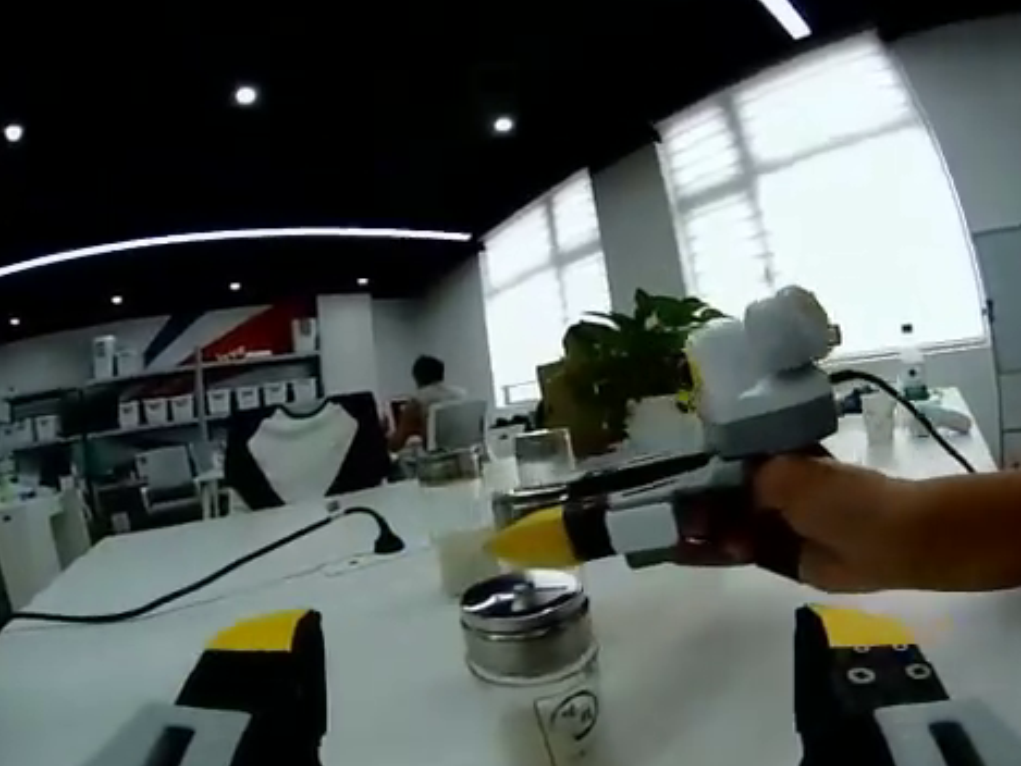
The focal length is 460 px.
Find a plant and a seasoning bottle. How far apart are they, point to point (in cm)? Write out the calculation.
Plant: at (623, 357), depth ≈ 96.8 cm
Seasoning bottle: at (527, 623), depth ≈ 12.4 cm
Offset in the image plane ≈ 23.0 cm
Depth offset = 96.8 - 12.4 = 84.4 cm
Total distance = sqrt(offset in the image plane^2 + depth offset^2) = sqrt(23.0^2 + 84.4^2) = 87.5 cm
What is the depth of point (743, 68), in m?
2.009
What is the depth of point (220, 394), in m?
3.669
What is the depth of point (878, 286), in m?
1.808
